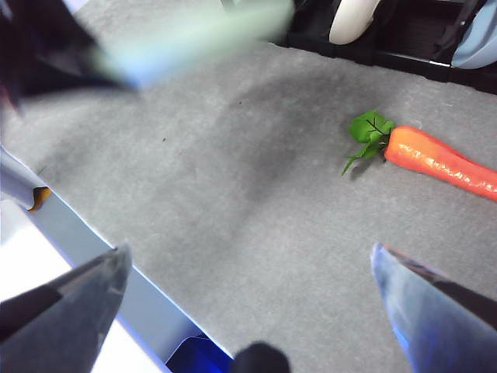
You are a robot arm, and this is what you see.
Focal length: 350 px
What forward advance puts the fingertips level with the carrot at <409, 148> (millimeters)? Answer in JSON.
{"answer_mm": 220}
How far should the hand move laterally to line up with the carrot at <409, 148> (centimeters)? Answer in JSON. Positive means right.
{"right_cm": 15.3}
